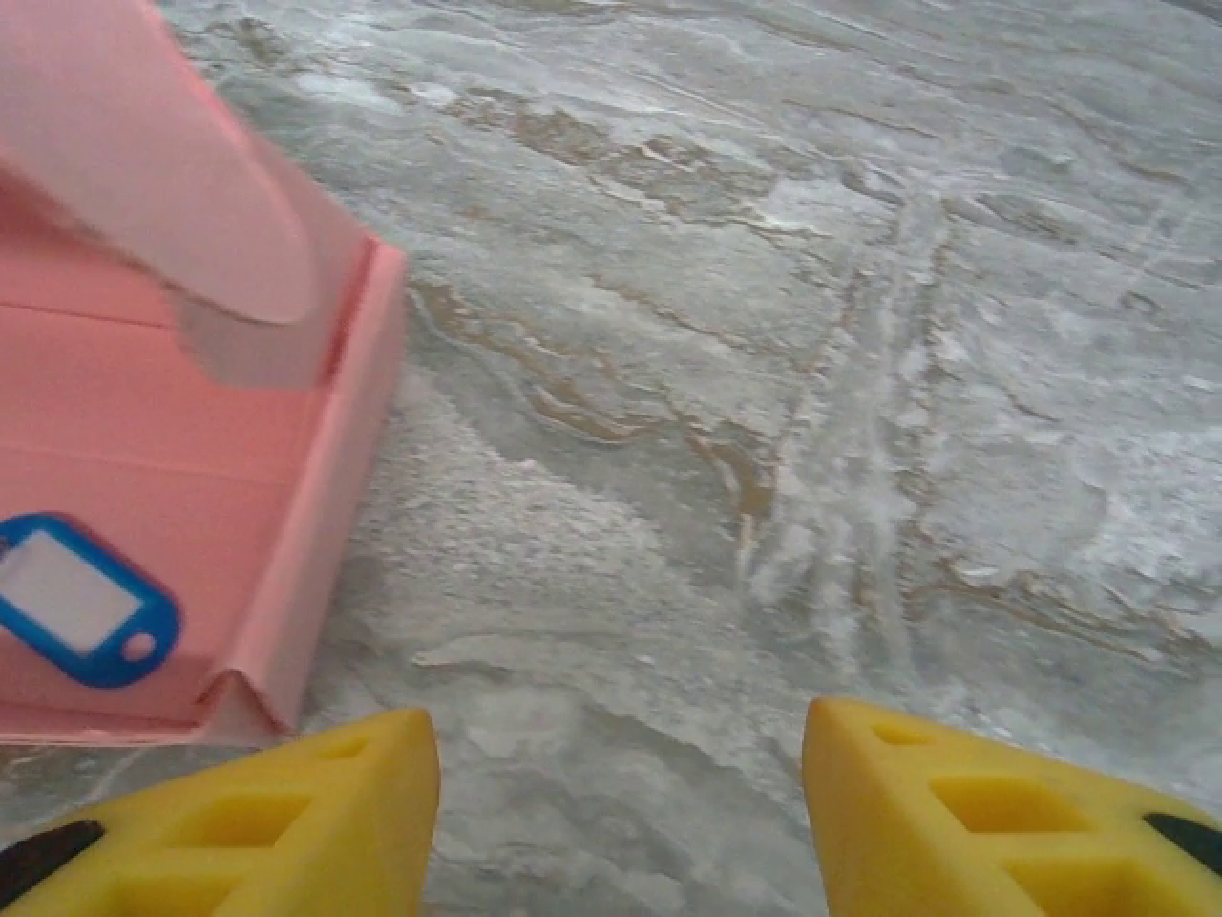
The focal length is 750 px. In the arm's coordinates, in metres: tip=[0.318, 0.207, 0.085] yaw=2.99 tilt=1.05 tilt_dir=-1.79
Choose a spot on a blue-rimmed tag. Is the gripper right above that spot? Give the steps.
Blue-rimmed tag: at (79, 606)
Spot straight below the gripper: (583, 828)
Offset right in the picture: about -0.107 m
Offset up in the picture: about 0.041 m
Picture right, in the arm's axes = (cos(yaw), sin(yaw)) = (cos(2.99), sin(2.99)) = (-0.989, 0.151)
Picture up, in the arm's axes = (-sin(yaw), cos(yaw)) = (-0.151, -0.989)
Move = offset right * picture right + offset up * picture up = -0.107 * (-0.989, 0.151) + 0.041 * (-0.151, -0.989) = (0.100, -0.057) m
Target = tip + move = (0.318, 0.207) + (0.100, -0.057) = (0.418, 0.150) m
Distance to move = sqrt(0.100^2 + (-0.057)^2) = 0.115 m
Lined up (within 0.02 m)? 0.115 >= 0.02, so no
